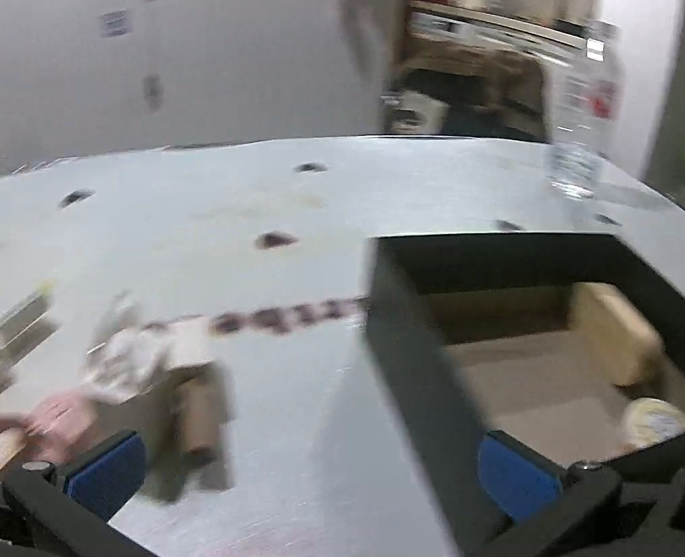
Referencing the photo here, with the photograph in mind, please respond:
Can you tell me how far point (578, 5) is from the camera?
2098mm

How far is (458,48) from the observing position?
1146mm

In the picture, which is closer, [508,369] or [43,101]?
[508,369]

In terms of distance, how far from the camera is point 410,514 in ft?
0.708

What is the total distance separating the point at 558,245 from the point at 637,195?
0.424 m

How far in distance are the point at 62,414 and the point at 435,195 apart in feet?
1.377

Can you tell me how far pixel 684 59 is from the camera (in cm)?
138.9

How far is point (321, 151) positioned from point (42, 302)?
39.7cm

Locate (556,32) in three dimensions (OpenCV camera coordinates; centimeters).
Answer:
(95.9, -110.2, 191.8)

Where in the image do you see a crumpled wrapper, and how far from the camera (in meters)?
(131, 359), 0.213 meters

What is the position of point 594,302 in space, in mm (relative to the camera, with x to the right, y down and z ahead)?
(176, 14, 323)

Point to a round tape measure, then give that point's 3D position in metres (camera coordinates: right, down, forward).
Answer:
[655, 419], at (0.188, 0.080, 0.251)

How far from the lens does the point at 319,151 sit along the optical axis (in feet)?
1.987

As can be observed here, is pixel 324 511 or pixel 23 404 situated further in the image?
pixel 23 404

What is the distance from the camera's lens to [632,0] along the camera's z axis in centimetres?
147.5

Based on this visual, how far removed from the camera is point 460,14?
2539 mm

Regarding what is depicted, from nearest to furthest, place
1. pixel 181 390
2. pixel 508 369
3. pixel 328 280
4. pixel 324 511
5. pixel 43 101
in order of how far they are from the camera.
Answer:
pixel 324 511
pixel 181 390
pixel 508 369
pixel 328 280
pixel 43 101

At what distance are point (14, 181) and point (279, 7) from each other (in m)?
0.786

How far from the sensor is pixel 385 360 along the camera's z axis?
0.278 metres

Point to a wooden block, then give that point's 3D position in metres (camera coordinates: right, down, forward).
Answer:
(618, 325), at (0.181, 0.027, 0.296)
